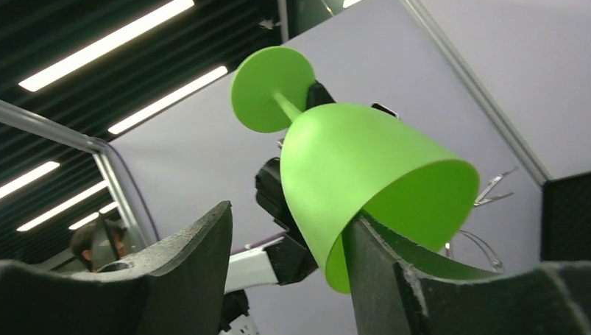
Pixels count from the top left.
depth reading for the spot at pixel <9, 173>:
104.4 inches
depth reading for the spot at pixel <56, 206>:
134.7 inches
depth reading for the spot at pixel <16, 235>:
134.5 inches
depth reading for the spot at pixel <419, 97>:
36.2 inches
